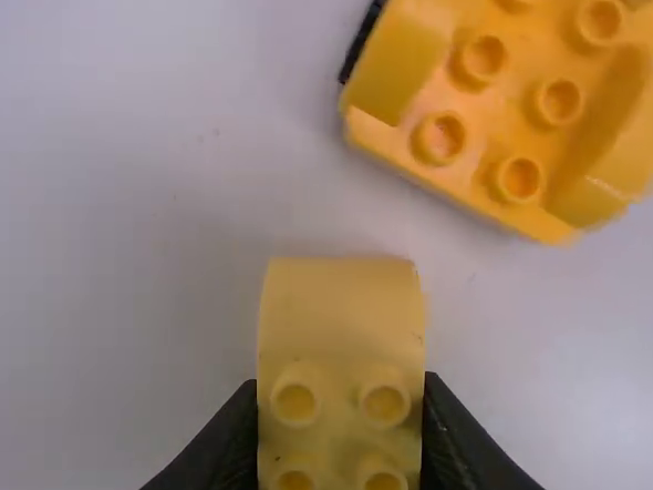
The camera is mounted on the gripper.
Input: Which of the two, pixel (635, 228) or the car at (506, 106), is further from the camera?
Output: pixel (635, 228)
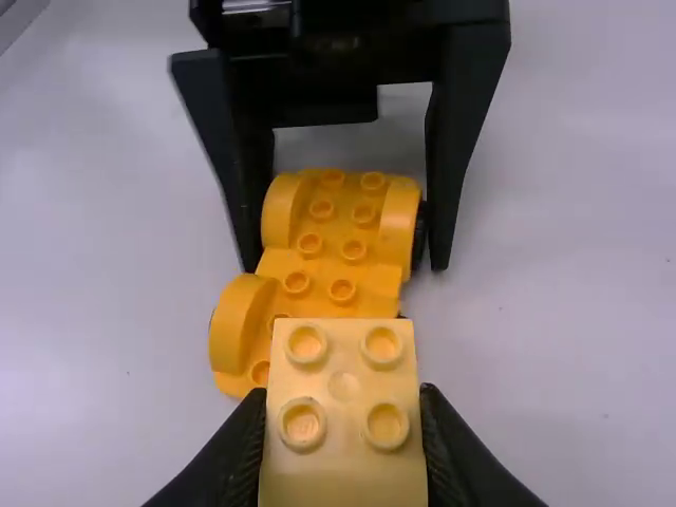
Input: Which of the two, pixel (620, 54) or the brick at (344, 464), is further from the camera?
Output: pixel (620, 54)
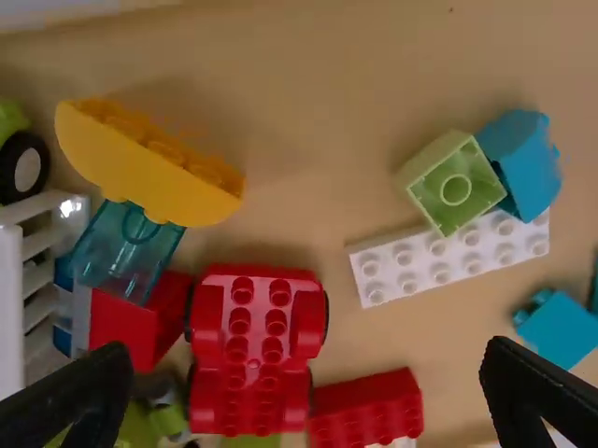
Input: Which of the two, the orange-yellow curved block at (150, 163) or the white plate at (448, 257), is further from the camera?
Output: the white plate
